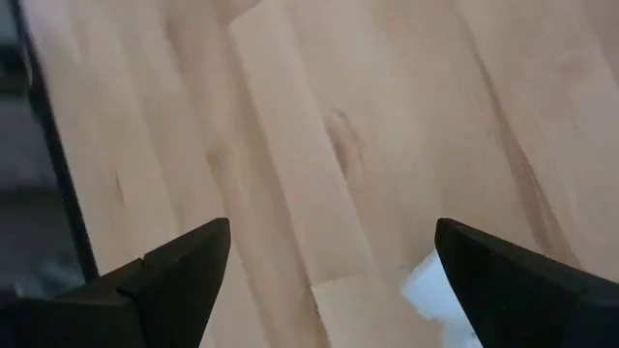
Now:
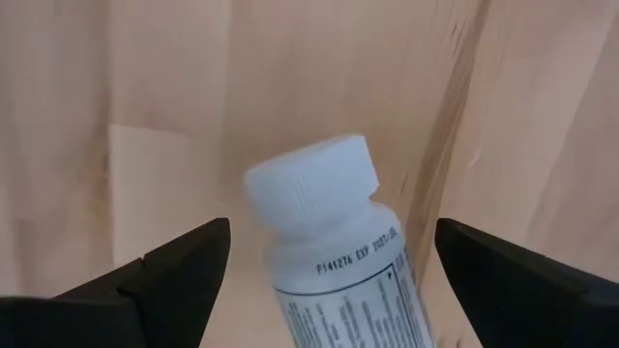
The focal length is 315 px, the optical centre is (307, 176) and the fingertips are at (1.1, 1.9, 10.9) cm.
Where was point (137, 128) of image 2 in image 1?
[327, 282]
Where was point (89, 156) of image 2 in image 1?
[305, 311]
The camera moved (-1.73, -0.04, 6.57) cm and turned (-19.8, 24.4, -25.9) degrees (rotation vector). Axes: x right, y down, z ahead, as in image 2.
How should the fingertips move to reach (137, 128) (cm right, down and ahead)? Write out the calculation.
In image 1: (327, 282)
Lens distortion: small, but the point shifts too little to triangulate reliably
Depth ≈ 12.8 cm
Right of the camera = (x − centre x) × depth ÷ focal length = (137 − 307) × 12.8 ÷ 315 = -6.9 cm
Down from the camera = (y − centre y) × depth ÷ focal length = (128 − 176) × 12.8 ÷ 315 = -2.0 cm
From the fingertips = (right, down, depth) − fingertips = (-6.9, -2.0, 12.8) − (1.1, 1.9, 10.9) = (-8.0, -3.9, 1.9) cm
Is that point where the fingertips would close? no
